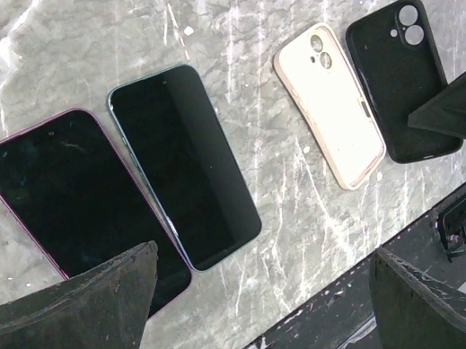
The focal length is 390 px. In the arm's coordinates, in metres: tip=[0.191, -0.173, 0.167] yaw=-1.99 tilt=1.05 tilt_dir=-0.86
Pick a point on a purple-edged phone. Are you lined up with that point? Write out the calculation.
Purple-edged phone: at (56, 173)
Spot straight below the gripper: (142, 234)
Gap right in the picture ~ -0.053 m
Gap up in the picture ~ 0.039 m
Picture right, in the arm's axes = (cos(yaw), sin(yaw)) = (cos(-1.99), sin(-1.99)) = (-0.407, -0.913)
Picture up, in the arm's axes = (-sin(yaw), cos(yaw)) = (0.913, -0.407)
Move = gap right * picture right + gap up * picture up = -0.053 * (-0.407, -0.913) + 0.039 * (0.913, -0.407) = (0.057, 0.033) m
Goal = tip + move = (0.191, -0.173) + (0.057, 0.033) = (0.248, -0.140) m
Length of the move = sqrt(0.057**2 + 0.033**2) = 0.066 m
Lined up (within 0.02 m)? 0.066 >= 0.02, so no
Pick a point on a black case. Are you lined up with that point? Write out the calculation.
Black case: at (399, 68)
Spot straight below the gripper: (142, 234)
Gap right in the picture ~ 0.233 m
Gap up in the picture ~ 0.158 m
Picture right, in the arm's axes = (cos(yaw), sin(yaw)) = (cos(-1.99), sin(-1.99)) = (-0.407, -0.913)
Picture up, in the arm's axes = (-sin(yaw), cos(yaw)) = (0.913, -0.407)
Move = gap right * picture right + gap up * picture up = 0.233 * (-0.407, -0.913) + 0.158 * (0.913, -0.407) = (0.049, -0.277) m
Goal = tip + move = (0.191, -0.173) + (0.049, -0.277) = (0.240, -0.450) m
Length of the move = sqrt(0.049**2 + (-0.277)**2) = 0.281 m
Lined up (within 0.02 m)? 0.281 >= 0.02, so no
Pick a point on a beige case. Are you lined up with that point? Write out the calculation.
Beige case: at (325, 89)
Spot straight below the gripper: (142, 234)
Gap right in the picture ~ 0.172 m
Gap up in the picture ~ 0.136 m
Picture right, in the arm's axes = (cos(yaw), sin(yaw)) = (cos(-1.99), sin(-1.99)) = (-0.407, -0.913)
Picture up, in the arm's axes = (-sin(yaw), cos(yaw)) = (0.913, -0.407)
Move = gap right * picture right + gap up * picture up = 0.172 * (-0.407, -0.913) + 0.136 * (0.913, -0.407) = (0.054, -0.212) m
Goal = tip + move = (0.191, -0.173) + (0.054, -0.212) = (0.245, -0.385) m
Length of the move = sqrt(0.054**2 + (-0.212)**2) = 0.219 m
Lined up (within 0.02 m)? 0.219 >= 0.02, so no
